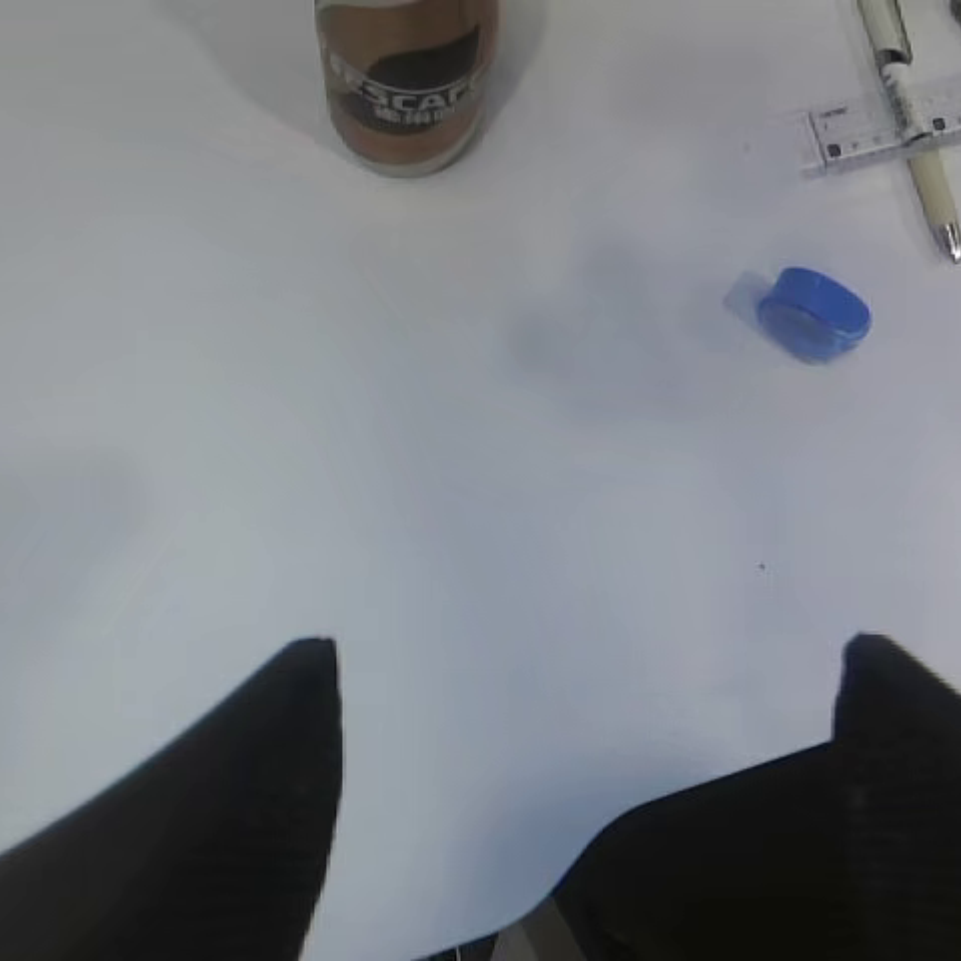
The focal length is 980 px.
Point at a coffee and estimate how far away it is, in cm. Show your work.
Position in the image: (403, 61)
Edge pixels: (327, 88), (483, 88)
Size in the image = 483 - 327 = 156 px
Physical size ≈ 5.3 cm
Depth = focal length × physical size / size in the image = 980 × 5.3 / 156 = 33.3 cm
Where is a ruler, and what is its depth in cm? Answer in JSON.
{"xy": [847, 135], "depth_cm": 41.3}
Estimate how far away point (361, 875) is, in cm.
33.8
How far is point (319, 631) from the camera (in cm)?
34.9
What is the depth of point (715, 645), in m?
0.374
